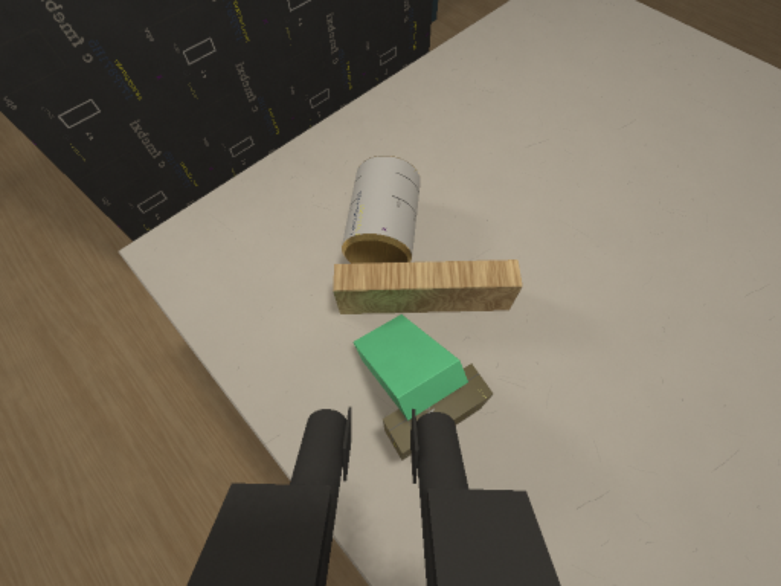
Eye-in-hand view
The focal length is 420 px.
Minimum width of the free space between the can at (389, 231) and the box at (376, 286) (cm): 1.3
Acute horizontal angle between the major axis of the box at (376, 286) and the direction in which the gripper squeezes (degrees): 2
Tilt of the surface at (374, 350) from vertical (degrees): 48
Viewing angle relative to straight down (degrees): 26
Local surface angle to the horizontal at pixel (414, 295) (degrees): 88
